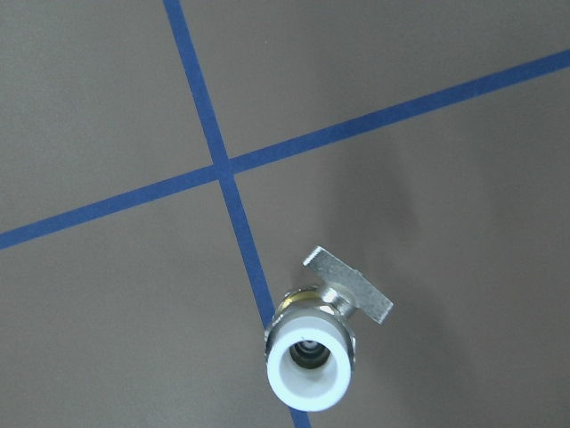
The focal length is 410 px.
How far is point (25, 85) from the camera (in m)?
0.269
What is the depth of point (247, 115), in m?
0.259
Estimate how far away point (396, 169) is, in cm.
25.4
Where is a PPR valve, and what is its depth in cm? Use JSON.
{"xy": [309, 334], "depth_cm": 17.1}
